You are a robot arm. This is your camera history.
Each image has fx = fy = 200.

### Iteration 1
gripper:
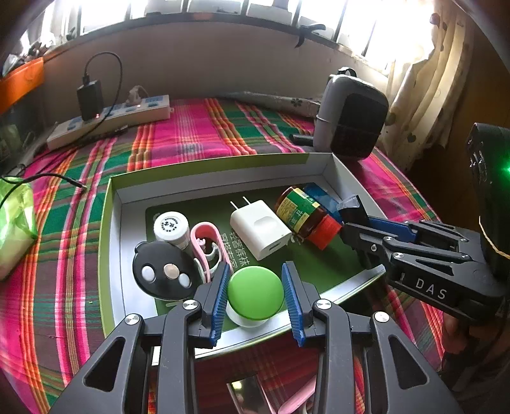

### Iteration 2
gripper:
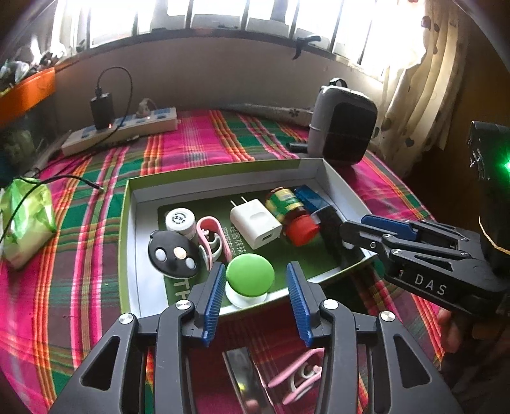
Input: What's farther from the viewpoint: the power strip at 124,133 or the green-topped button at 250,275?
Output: The power strip
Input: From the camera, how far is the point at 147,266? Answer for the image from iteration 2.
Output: 148mm
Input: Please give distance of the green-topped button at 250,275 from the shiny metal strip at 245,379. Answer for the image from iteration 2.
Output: 76mm
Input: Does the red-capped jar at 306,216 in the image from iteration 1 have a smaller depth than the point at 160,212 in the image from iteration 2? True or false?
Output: True
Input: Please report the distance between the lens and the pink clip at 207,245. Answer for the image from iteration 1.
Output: 138mm
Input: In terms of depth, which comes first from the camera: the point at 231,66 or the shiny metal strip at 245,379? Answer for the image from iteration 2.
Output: The shiny metal strip at 245,379
